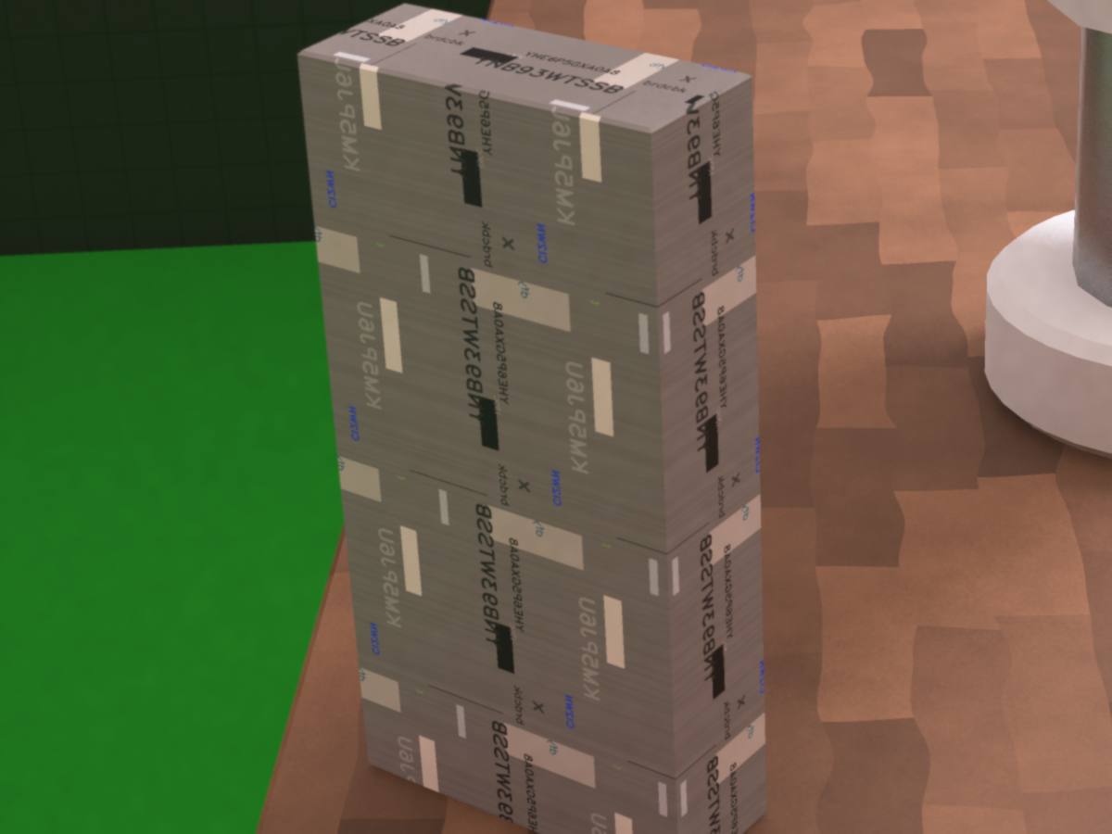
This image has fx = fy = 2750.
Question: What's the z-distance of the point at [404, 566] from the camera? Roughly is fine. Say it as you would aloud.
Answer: Twenty-four inches.

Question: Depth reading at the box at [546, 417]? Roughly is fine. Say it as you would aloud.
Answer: Twenty-three inches.

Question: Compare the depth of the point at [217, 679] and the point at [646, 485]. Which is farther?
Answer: The point at [217, 679].

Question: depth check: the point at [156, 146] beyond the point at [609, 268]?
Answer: Yes.

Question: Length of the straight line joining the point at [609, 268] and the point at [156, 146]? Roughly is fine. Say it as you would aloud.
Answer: One hundred nine inches.

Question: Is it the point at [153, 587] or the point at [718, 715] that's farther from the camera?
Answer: The point at [153, 587].

